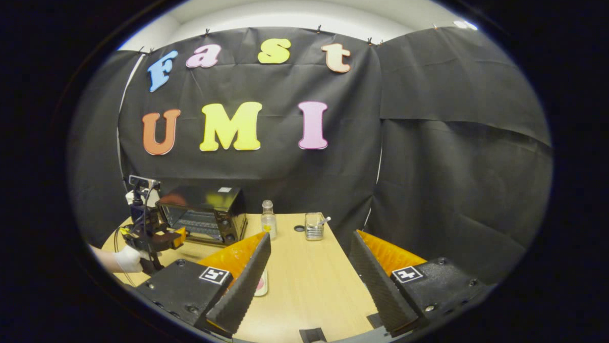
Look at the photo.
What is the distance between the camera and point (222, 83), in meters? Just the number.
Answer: 0.742
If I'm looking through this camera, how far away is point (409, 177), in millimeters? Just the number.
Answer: 728
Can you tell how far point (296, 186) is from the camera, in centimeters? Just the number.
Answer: 93.4
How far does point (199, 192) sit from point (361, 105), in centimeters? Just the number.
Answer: 102.9
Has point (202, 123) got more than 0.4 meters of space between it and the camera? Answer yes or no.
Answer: yes
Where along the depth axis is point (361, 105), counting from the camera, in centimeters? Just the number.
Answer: 89.3
